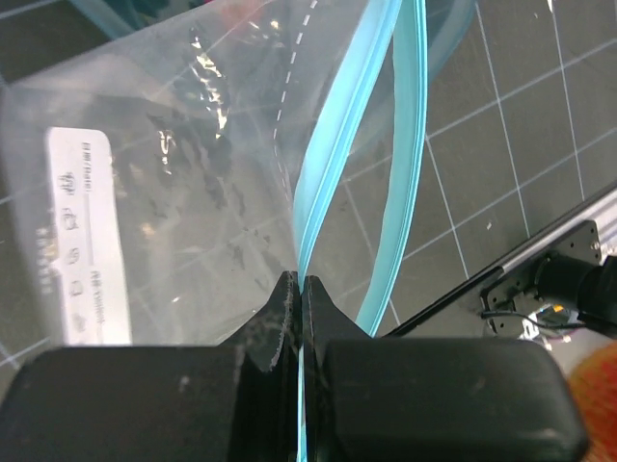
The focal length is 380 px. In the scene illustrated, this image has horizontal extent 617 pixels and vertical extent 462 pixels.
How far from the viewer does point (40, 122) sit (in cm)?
26.7

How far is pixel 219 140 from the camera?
0.310 m

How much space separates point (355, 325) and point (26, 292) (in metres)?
0.308

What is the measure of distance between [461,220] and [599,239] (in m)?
0.251

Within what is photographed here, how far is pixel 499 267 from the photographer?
1.527 feet

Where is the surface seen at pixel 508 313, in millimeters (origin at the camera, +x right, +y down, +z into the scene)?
(251, 101, 473)

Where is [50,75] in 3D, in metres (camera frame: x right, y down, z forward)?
(-0.186, -0.113, 0.269)

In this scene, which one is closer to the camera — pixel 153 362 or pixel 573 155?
pixel 153 362

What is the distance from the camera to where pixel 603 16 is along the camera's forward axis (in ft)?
1.488

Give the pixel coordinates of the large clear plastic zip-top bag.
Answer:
[194, 173]

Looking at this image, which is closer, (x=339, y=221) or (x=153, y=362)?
(x=153, y=362)

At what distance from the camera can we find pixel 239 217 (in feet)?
1.077

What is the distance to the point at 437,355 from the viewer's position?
3.3 cm

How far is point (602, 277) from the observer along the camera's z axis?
0.401 m

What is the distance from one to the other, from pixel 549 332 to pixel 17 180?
0.626 m

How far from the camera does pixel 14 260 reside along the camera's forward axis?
0.285 metres

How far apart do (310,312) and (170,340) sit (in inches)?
10.39

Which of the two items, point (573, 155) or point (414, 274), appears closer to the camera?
point (414, 274)
